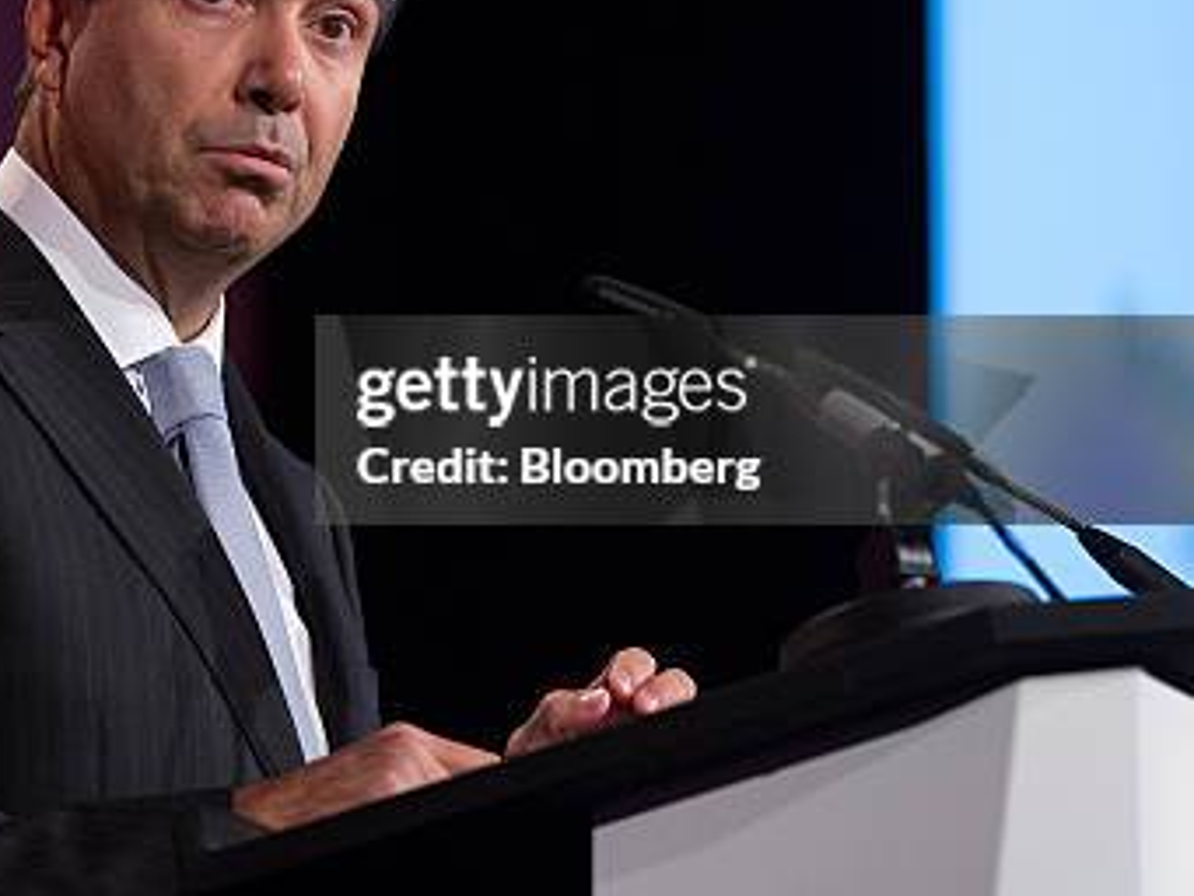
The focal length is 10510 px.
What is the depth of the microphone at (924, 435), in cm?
439.4
